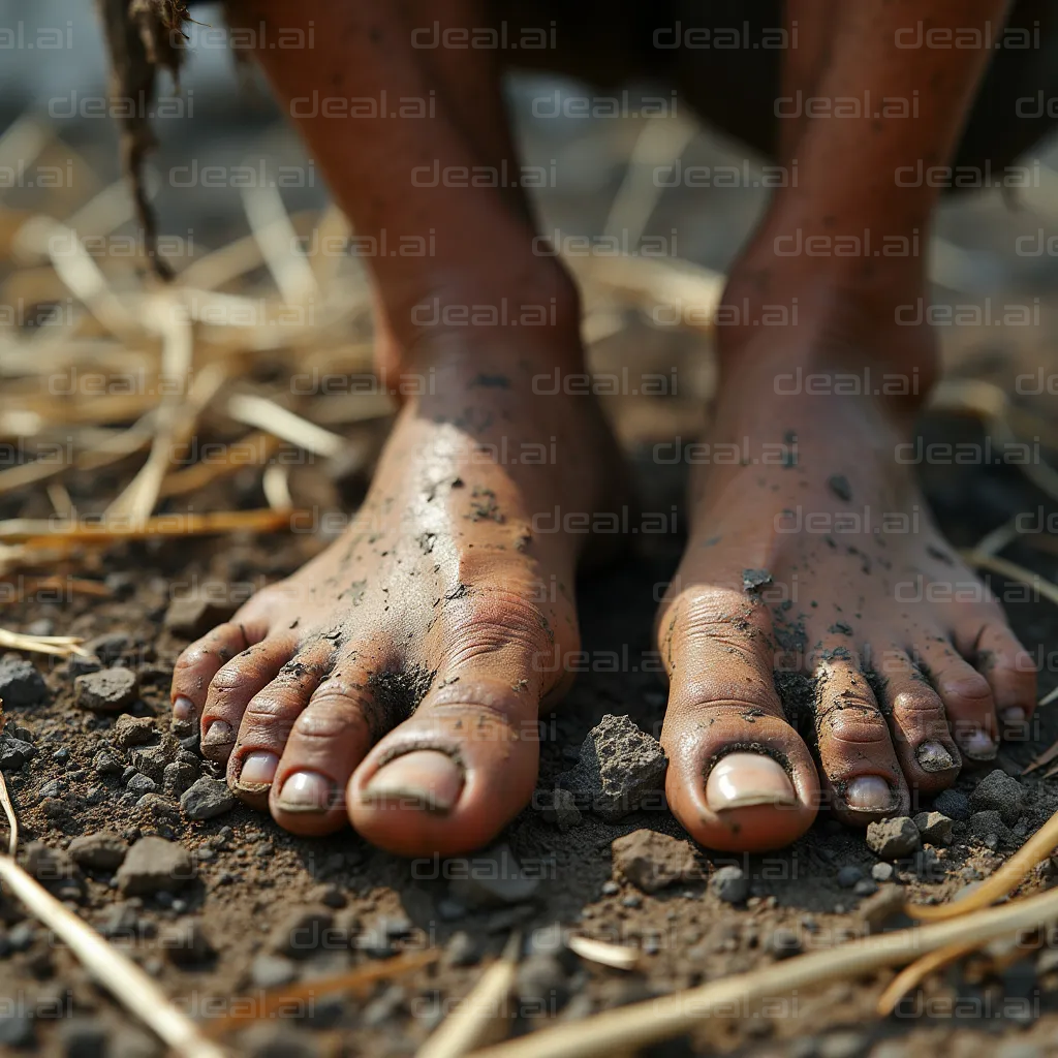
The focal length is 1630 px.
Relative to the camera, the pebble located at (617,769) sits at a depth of 0.290 meters.
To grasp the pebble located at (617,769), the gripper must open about 0.017 meters.
